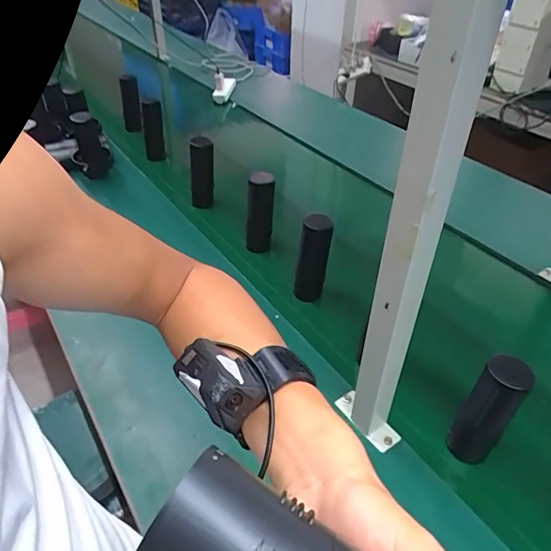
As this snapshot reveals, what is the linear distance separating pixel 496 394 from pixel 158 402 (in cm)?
46.9

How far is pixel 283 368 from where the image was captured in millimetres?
301

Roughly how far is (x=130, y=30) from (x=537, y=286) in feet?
7.265

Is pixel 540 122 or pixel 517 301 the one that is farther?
pixel 540 122

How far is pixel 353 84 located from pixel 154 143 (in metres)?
1.499

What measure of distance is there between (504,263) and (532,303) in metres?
0.111

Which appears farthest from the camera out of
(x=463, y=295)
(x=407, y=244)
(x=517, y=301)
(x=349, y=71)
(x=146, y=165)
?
(x=349, y=71)

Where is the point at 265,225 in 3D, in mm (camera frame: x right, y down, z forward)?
(-21, -107, 956)

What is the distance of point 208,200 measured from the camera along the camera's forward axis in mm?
1097

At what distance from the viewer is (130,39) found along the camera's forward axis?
225.7 cm

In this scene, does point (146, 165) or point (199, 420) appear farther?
point (146, 165)

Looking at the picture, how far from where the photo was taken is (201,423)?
661 mm

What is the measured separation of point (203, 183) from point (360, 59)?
1.704m

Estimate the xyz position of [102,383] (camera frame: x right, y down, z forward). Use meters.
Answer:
(-0.272, 0.171, 0.714)

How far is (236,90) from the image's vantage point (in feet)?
6.662

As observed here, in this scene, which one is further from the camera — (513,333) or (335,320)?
(513,333)

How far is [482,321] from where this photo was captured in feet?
3.826

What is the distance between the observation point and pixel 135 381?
71.6 centimetres

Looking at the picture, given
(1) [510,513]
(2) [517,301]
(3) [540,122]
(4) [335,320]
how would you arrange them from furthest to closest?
1. (3) [540,122]
2. (2) [517,301]
3. (4) [335,320]
4. (1) [510,513]

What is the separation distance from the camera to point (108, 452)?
2.031ft

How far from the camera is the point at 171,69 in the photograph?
216.6 cm

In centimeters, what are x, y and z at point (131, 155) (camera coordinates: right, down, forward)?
(-43.8, -36.6, 138.0)

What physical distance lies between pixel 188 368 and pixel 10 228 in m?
0.130
